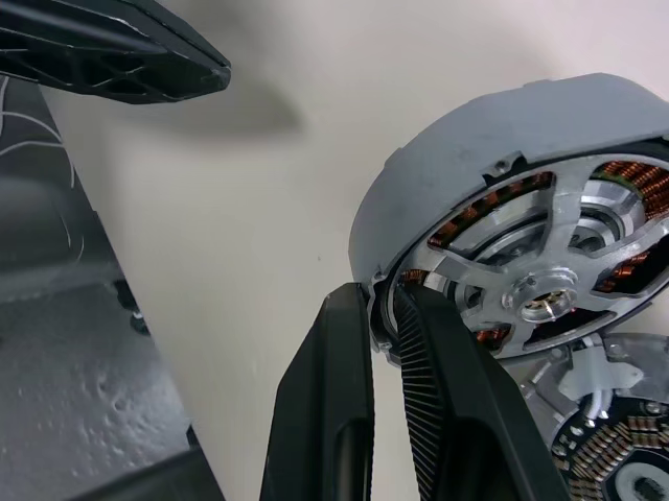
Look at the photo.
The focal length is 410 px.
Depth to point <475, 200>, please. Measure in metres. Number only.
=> 0.075
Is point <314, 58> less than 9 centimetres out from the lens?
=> Nope
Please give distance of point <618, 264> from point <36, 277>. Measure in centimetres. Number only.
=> 35.3
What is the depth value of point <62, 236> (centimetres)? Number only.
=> 30.4
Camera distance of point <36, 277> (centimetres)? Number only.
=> 30.3
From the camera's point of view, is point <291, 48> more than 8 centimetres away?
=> Yep
